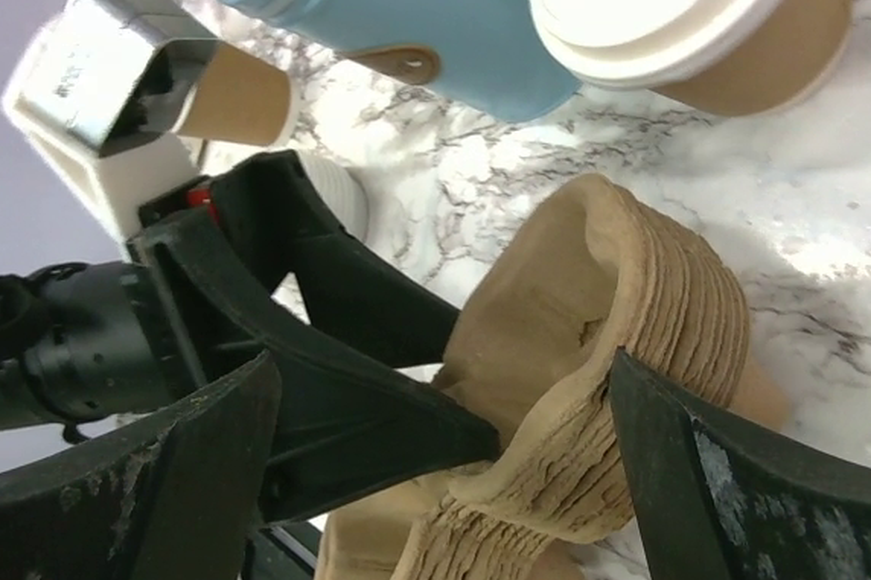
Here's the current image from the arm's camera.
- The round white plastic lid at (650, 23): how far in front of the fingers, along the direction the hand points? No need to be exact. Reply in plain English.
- Along the tool axis, the round white plastic lid at (650, 23) sits beyond the tool tip by 7 centimeters.
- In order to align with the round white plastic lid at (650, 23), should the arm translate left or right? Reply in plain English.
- To bring the tool in line with the round white plastic lid at (650, 23), nudge it right.
